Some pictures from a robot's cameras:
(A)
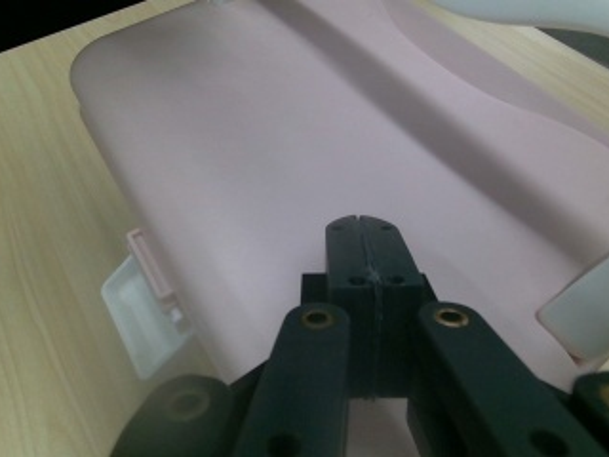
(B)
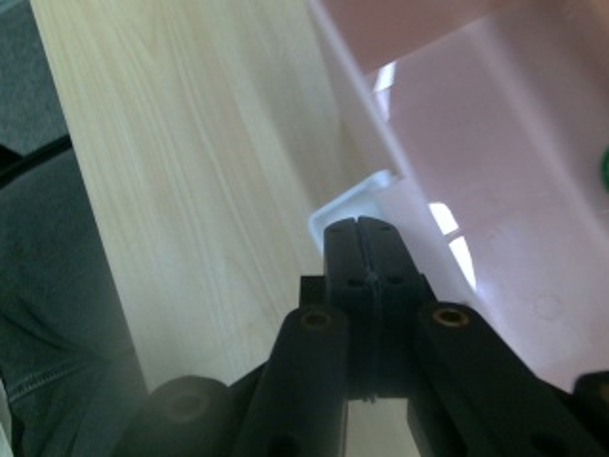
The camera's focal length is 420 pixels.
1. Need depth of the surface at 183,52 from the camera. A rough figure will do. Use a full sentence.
Along the camera's viewing axis, the surface at 183,52 is 26 centimetres out.
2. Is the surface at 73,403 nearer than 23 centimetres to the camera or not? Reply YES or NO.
NO
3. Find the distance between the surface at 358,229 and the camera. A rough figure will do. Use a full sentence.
The distance from the camera to the surface at 358,229 is 11 centimetres.
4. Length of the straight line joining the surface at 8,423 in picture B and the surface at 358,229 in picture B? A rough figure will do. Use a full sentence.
The surface at 358,229 in picture B lies at a distance from the surface at 8,423 in picture B of about 34 centimetres.
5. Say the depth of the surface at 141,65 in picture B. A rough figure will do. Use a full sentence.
In camera coordinates, the surface at 141,65 in picture B has a depth of 26 centimetres.
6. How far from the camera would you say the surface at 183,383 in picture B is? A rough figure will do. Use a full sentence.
The picture puts the surface at 183,383 in picture B at a depth of 6 centimetres.
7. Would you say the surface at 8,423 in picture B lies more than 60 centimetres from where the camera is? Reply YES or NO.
NO
